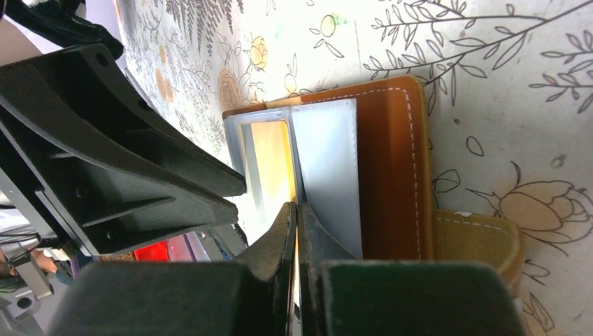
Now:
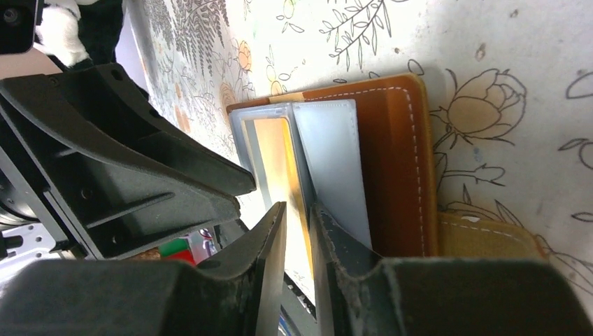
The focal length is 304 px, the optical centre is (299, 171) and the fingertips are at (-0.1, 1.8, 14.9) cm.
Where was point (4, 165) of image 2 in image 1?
out of view
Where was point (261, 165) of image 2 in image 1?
[256, 168]
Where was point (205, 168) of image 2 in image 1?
[199, 170]
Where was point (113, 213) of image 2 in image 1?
[111, 214]
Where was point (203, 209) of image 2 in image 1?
[202, 213]
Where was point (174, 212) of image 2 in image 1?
[173, 213]
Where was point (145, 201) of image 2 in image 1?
[145, 204]
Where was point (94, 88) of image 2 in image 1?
[78, 75]
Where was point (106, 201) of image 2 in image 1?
[101, 199]
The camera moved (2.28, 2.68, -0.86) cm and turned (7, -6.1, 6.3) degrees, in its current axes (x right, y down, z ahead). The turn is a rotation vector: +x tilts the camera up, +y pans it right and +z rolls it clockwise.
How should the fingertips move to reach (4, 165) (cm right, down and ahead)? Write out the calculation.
In image 1: out of view, so can't triangulate
Estimated depth ≈ 14.8 cm
Right of the camera ≈ -14.6 cm
Down from the camera ≈ -0.3 cm
From the fingertips = (right, down, depth) - fingertips = (-14.6, -0.3, 14.8) - (-0.1, 1.8, 14.9) = (-14.5, -2.1, -0.1) cm
Between the fingers? no
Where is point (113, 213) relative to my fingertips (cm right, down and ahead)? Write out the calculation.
In image 1: (111, 214)
Lens distortion: small
With the camera's turn undone = (111, 214) rotated by (-7, 6.1, -6.3) degrees = (156, 267)
Disparity in y = 267 - 213 = 54 px
Pixels from centre = 267 - 171 = 96 px
Depth = (focal length * move down - pixels from centre * move ahead) / disparity = (304 * 2.68 - 96 * (-0.86)) / 54 = (814.72 - (-82.56)) / 54 = 897.28 / 54 = 16.6 cm
Right of the camera = (x - centre x) * depth / focal length = (113 - 299) * 16.6 / 304 = -10.2 cm
Down from the camera = (y - centre y) * depth / focal length = (213 - 171) * 16.6 / 304 = 2.3 cm
From the fingertips = (right, down, depth) - fingertips = (-10.2, 2.3, 16.6) - (-0.1, 1.8, 14.9) = (-10.1, 0.5, 1.7) cm
Between the fingers? no
